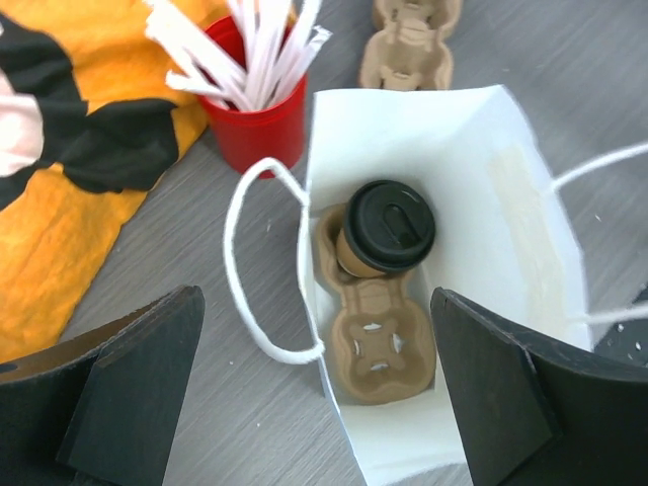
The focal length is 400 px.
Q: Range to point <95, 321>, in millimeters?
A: Approx. 445 millimeters.
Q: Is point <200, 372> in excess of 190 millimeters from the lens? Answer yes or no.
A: Yes.
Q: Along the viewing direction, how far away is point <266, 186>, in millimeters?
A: Approx. 490 millimeters.
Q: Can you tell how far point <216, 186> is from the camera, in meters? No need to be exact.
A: Approx. 0.49 meters.
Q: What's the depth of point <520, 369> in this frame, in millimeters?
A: Approx. 83 millimeters.
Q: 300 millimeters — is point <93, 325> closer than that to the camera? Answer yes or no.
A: No.
